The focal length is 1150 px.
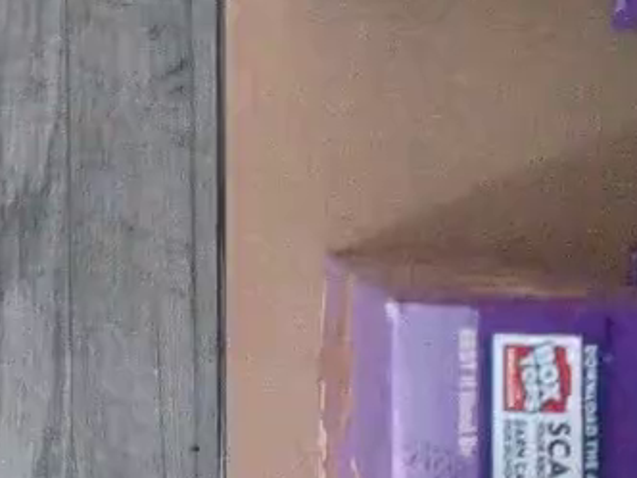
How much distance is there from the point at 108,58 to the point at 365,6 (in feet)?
0.379

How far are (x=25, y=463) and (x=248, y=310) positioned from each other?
127mm

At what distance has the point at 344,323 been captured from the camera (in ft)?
0.859

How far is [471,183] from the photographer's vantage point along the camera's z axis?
0.372 m

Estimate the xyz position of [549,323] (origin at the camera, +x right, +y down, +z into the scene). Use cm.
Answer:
(3.3, 1.2, 16.9)

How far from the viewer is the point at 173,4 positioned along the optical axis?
1.428ft

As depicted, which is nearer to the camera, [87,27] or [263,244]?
[263,244]

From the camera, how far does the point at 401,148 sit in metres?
0.370

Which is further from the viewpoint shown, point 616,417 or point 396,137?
point 396,137

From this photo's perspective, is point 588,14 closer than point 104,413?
Yes

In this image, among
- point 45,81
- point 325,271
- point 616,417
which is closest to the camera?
point 616,417

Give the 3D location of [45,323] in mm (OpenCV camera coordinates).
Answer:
(-104, 32, 435)

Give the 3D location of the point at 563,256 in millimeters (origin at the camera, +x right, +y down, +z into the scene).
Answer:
(78, 5, 373)

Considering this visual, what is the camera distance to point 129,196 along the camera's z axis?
1.430ft

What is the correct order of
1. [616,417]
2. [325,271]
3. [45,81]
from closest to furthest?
[616,417] < [325,271] < [45,81]

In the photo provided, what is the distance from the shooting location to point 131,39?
0.435 meters

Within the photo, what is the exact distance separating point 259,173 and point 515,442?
0.696 feet

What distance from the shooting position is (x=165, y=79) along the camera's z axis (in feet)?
1.429

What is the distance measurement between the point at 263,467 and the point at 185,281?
3.71 inches

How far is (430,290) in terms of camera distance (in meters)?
0.192

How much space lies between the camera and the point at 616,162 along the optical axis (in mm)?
373

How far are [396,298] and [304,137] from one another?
20.1cm

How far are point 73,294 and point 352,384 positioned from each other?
0.225 m
